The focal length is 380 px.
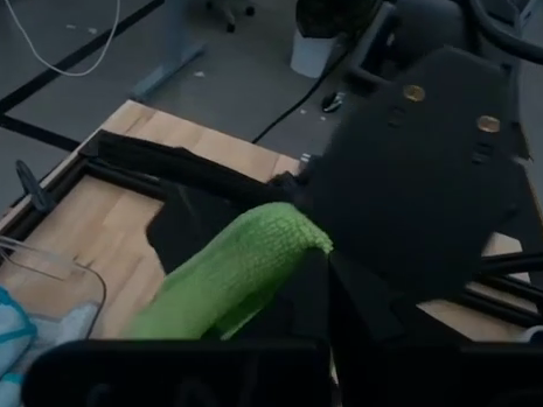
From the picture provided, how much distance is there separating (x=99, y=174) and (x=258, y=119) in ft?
5.335

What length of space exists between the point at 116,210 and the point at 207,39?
7.543ft

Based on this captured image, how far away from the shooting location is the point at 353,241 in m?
0.123

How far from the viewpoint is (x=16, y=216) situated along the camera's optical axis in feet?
1.548

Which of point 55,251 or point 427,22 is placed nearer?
point 427,22

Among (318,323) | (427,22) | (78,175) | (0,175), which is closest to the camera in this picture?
(318,323)

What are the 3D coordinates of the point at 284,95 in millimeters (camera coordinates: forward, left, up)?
(2331, -83, 668)

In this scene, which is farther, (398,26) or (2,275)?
(2,275)

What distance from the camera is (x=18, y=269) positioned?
44.7 cm

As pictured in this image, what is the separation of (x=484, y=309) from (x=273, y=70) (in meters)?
2.216

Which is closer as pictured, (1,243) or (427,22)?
(427,22)

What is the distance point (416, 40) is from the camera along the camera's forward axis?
18.3 cm

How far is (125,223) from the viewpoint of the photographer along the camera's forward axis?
1.705ft

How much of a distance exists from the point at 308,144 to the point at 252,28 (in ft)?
4.101

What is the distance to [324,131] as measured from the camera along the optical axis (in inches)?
85.30

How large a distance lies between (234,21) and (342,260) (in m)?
2.928

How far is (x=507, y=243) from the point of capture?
649 millimetres

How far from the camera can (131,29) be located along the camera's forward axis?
2454 mm

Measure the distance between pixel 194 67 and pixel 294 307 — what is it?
7.922ft

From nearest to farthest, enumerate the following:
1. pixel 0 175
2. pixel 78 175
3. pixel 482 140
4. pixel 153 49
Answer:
pixel 482 140 < pixel 78 175 < pixel 0 175 < pixel 153 49

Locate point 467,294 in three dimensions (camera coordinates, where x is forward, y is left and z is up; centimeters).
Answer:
(54.3, -29.3, -13.6)

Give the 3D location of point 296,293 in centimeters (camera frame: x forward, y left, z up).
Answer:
(7.6, -0.5, -1.8)

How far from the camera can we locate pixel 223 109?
2.089 metres
